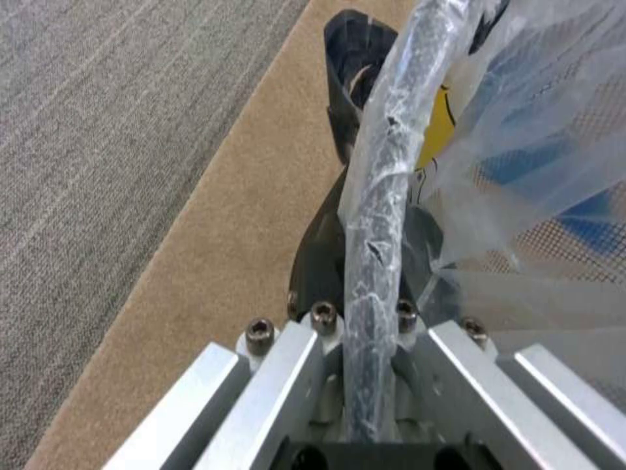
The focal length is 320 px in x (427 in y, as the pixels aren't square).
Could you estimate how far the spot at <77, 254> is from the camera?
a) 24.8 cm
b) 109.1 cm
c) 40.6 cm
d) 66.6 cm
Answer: c
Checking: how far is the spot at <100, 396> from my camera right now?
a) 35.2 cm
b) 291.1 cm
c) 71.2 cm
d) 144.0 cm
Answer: a
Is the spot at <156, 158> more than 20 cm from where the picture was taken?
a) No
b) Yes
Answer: b
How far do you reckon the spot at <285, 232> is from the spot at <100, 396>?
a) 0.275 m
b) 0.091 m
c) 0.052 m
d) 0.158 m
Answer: a
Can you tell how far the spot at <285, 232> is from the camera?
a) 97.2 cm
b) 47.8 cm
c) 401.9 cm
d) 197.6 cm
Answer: b
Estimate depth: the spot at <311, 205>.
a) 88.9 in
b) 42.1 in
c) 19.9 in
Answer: c
